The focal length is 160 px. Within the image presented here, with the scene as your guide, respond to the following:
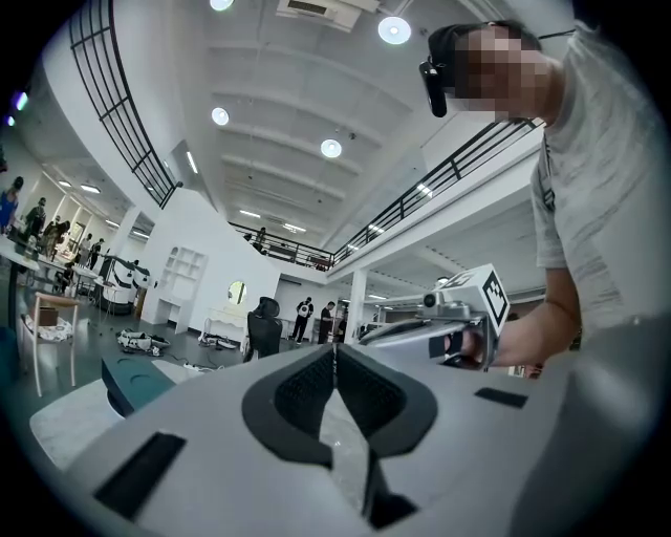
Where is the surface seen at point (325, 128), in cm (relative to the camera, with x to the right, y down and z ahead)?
(-25.4, -405.2, 373.9)

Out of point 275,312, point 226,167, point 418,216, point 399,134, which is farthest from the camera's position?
point 226,167

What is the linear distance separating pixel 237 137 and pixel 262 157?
1.15 meters

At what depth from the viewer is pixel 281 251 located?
5830 mm

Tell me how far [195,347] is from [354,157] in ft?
21.09

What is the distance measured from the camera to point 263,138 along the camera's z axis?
13.466ft

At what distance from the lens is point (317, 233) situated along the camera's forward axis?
865.9cm

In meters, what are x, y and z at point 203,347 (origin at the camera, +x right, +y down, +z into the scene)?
(-2.441, 1.507, 2.286)

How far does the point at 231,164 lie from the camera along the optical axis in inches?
194.93

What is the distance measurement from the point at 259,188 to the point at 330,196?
124.91 inches

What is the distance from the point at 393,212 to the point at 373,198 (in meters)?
1.98

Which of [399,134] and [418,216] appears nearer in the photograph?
[418,216]

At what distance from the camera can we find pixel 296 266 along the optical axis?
566.7cm

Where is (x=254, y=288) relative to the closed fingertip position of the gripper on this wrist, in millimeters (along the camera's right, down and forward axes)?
(-1977, 477, 3535)

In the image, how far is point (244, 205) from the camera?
23.788 ft

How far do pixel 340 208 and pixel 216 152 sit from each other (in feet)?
17.82

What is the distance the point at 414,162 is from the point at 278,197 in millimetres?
5530

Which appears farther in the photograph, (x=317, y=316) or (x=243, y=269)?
(x=317, y=316)

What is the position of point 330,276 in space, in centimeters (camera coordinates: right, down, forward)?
(-12.7, 32.0, 564.9)

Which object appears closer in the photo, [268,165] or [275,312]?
[275,312]

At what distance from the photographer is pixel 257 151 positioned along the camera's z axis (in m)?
4.55

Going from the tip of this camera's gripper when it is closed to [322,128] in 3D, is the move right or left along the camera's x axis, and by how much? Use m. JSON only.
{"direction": "left", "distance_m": 0.355}

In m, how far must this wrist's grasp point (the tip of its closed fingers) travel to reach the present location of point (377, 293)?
6.04

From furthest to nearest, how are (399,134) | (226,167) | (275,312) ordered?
(226,167)
(399,134)
(275,312)

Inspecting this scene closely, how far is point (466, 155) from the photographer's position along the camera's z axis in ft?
5.55

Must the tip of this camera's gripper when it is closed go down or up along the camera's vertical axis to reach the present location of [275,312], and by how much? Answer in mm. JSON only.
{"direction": "down", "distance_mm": 382}

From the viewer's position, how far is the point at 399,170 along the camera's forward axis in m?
3.98
